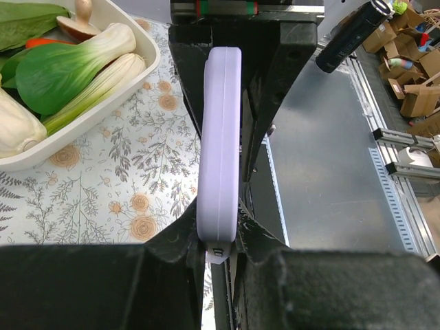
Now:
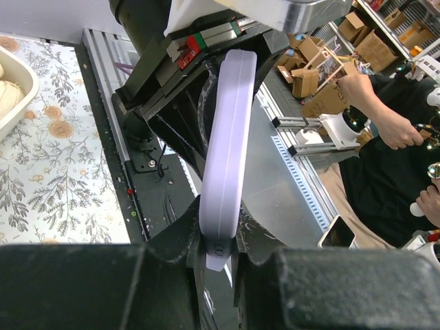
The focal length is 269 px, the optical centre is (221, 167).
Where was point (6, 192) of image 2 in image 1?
[117, 146]
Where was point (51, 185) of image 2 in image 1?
[151, 148]
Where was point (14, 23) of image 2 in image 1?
[150, 9]
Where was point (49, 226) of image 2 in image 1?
[143, 183]
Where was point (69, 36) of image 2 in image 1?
hidden
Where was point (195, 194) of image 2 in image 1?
[275, 188]
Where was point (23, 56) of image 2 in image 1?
[152, 36]
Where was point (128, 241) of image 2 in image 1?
hidden
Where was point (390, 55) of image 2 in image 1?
out of view
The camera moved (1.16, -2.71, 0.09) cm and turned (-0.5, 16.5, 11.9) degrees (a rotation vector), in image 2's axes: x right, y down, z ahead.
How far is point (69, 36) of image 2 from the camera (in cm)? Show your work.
Match in image 1: hidden, so can't triangulate
Depth ≈ 65.3 cm
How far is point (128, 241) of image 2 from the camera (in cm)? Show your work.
Match in image 1: hidden, so can't triangulate
Depth ≈ 45.1 cm
